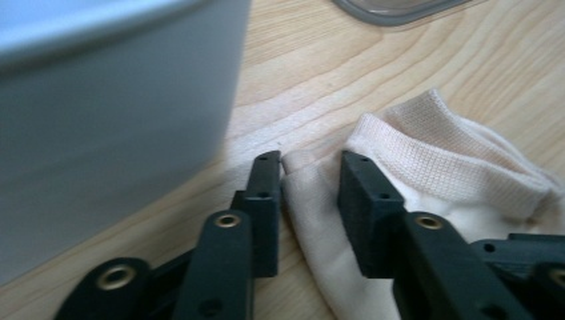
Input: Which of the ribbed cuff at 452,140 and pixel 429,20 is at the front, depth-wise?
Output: The ribbed cuff at 452,140
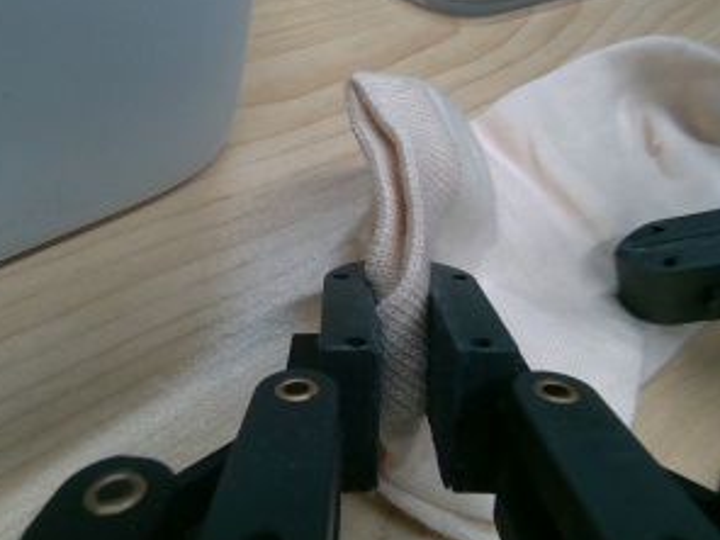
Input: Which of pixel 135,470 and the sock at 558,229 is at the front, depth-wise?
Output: Pixel 135,470
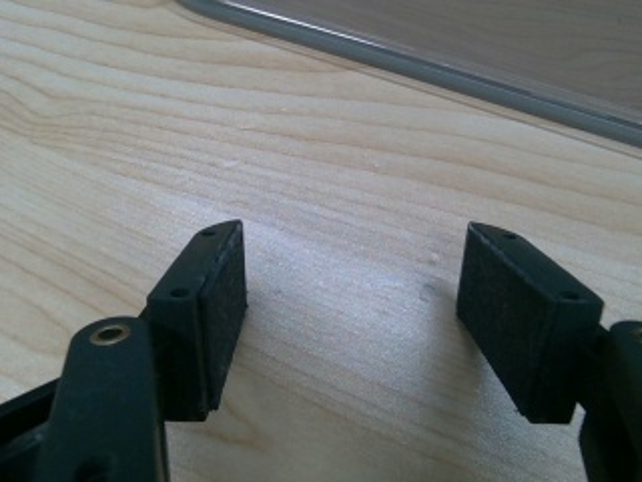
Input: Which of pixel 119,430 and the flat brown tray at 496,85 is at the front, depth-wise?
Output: Pixel 119,430
